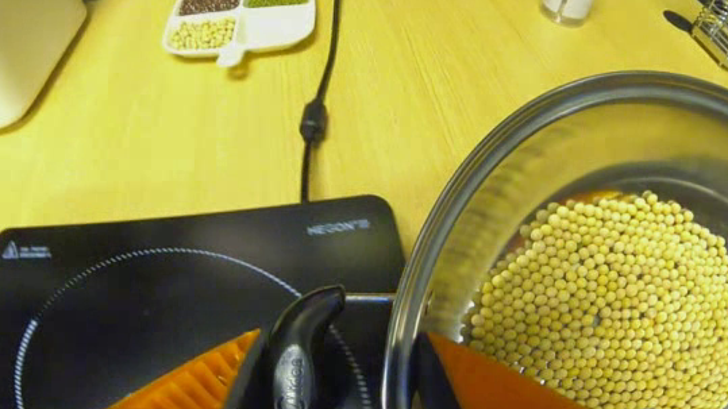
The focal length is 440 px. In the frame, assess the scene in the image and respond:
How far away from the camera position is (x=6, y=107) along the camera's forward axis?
295 millimetres

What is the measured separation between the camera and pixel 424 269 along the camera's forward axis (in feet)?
0.435

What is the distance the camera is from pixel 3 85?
28.0 centimetres

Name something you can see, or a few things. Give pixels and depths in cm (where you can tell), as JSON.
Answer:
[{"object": "table", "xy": [130, 135], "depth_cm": 31.8}, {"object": "induction cooktop", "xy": [130, 297], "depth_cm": 20.1}, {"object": "black cord", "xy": [312, 122]}, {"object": "pot", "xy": [630, 297], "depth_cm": 17.9}]

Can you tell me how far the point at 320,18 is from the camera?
0.406m

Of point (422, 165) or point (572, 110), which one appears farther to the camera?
point (422, 165)

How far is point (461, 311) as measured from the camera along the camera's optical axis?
0.183 meters

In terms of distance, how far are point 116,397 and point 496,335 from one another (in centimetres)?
18.5

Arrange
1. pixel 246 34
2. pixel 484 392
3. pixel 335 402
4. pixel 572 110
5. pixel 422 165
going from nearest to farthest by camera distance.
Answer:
1. pixel 484 392
2. pixel 572 110
3. pixel 335 402
4. pixel 422 165
5. pixel 246 34

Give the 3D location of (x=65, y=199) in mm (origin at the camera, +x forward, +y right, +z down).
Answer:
(284, -235, 3)

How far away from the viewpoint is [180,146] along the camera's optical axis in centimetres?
31.4

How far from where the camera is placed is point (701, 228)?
18.8cm

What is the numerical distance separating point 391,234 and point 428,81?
0.630 feet

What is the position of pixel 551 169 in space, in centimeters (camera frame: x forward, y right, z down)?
(17.8, 8.3, -1.6)

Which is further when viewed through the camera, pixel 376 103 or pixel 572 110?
pixel 376 103

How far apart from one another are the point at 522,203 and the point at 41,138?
0.396m

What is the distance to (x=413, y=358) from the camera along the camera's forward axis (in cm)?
12.5

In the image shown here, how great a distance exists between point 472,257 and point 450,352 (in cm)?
6.4
